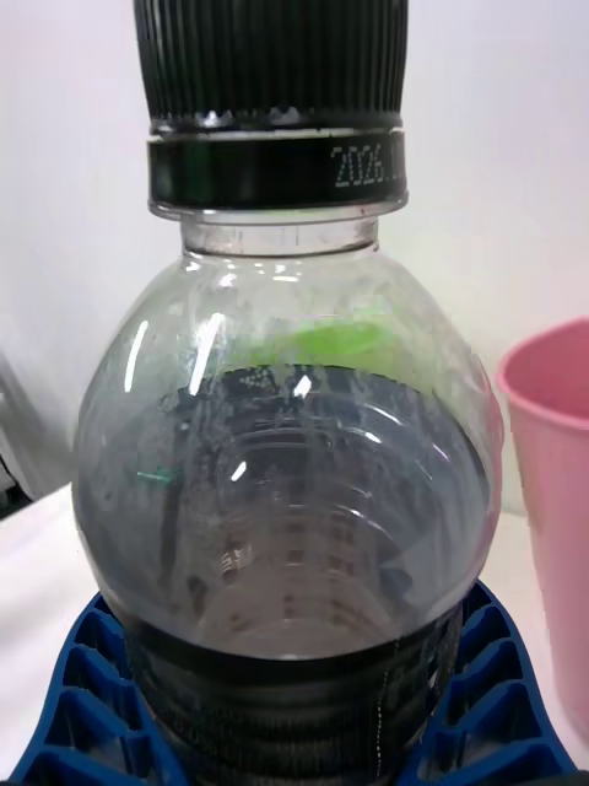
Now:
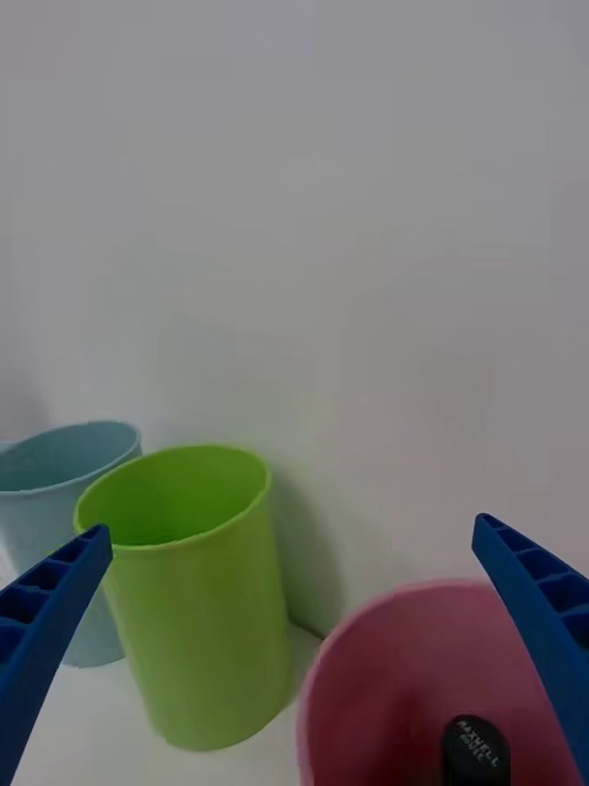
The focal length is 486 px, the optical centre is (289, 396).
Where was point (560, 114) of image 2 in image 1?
out of view
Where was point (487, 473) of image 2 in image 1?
out of view
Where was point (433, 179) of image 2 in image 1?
out of view
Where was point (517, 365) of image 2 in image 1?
out of view
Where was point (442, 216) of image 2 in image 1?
out of view
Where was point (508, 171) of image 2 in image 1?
out of view
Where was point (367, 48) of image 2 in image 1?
out of view
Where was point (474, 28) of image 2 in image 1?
out of view
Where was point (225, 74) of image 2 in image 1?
out of view
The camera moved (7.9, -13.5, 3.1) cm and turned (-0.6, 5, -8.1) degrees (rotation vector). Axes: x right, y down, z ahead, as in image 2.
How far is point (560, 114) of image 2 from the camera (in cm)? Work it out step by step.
In image 1: out of view, so can't triangulate
Depth: about 23.2 cm
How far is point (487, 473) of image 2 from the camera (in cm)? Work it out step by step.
In image 1: out of view, so can't triangulate
Depth: about 31.8 cm
